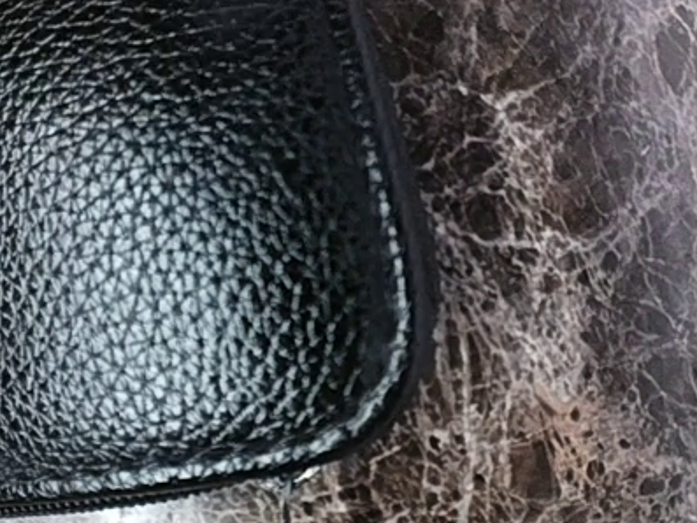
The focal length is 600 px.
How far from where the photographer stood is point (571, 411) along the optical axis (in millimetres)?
102

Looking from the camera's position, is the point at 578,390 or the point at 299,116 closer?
the point at 299,116

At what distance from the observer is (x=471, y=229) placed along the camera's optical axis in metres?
0.103

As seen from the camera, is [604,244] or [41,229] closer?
[41,229]

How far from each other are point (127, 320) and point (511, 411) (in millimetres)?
67

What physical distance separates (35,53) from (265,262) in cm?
5.0

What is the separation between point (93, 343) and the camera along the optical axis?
0.236 ft

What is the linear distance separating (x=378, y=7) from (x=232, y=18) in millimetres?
32

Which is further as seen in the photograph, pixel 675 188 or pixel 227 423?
pixel 675 188

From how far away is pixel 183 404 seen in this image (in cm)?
7.0

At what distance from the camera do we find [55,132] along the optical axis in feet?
0.255

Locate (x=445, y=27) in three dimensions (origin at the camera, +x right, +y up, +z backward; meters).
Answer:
(0.018, 0.043, -0.104)

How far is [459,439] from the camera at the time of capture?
102mm

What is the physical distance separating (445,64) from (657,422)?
0.255 ft

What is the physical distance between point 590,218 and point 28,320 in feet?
0.306

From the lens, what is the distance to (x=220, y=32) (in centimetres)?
8.2

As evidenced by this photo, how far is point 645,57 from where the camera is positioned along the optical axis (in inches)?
4.11

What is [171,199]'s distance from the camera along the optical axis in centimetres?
7.6

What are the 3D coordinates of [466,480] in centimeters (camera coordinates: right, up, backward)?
(2.2, -3.9, -10.2)

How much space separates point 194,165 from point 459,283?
1.95 inches

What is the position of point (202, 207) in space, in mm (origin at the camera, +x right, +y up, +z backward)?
(-19, 7, -76)
